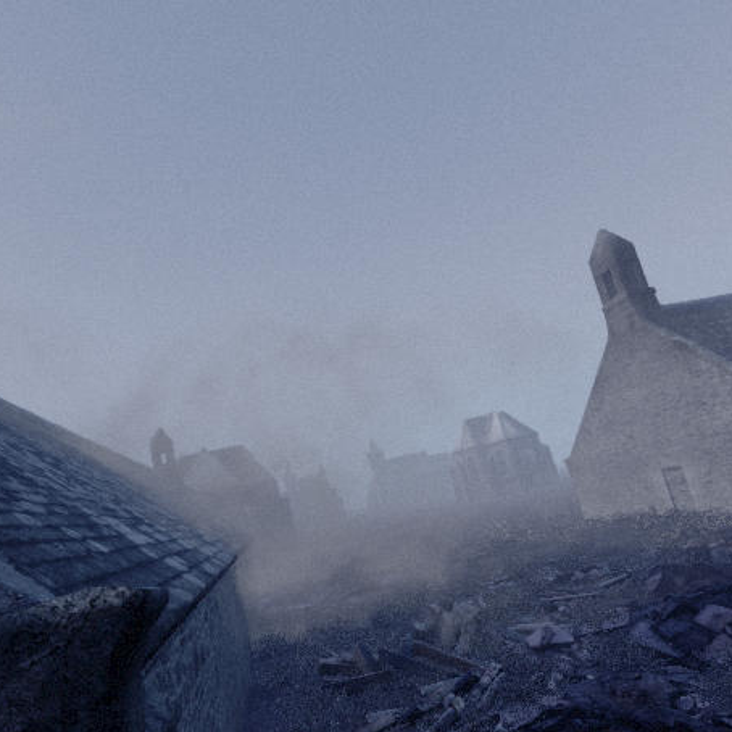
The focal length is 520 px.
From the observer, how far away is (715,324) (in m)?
22.6

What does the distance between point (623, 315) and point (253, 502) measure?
39387 mm

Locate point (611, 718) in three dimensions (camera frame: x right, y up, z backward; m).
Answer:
(2.62, -3.79, -5.42)

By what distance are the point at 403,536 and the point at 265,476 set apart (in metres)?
18.0

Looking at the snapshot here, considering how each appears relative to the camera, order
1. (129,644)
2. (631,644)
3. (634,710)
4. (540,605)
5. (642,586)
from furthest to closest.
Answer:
(540,605)
(642,586)
(631,644)
(634,710)
(129,644)

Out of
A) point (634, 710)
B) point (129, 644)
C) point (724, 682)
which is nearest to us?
point (129, 644)

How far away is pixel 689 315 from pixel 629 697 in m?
21.3

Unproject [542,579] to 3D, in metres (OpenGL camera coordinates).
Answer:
(5.00, -6.17, -14.63)

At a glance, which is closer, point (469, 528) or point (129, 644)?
point (129, 644)

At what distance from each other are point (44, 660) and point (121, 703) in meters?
0.36

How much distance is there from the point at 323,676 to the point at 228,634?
2022 mm

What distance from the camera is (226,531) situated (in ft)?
62.2

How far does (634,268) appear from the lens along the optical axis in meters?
24.2

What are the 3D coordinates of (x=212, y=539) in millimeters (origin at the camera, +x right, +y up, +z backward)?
(-3930, -4451, -12611)

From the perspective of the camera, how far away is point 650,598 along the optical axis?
33.1ft

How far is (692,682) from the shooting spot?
6.87 meters

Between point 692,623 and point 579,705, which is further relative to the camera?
point 692,623

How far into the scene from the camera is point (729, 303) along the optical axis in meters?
24.7

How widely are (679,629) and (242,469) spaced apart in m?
48.8

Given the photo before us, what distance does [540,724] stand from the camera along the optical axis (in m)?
5.96

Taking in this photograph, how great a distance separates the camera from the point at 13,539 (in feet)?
11.8

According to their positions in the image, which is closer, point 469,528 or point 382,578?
point 382,578

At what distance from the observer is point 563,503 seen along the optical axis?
132 ft
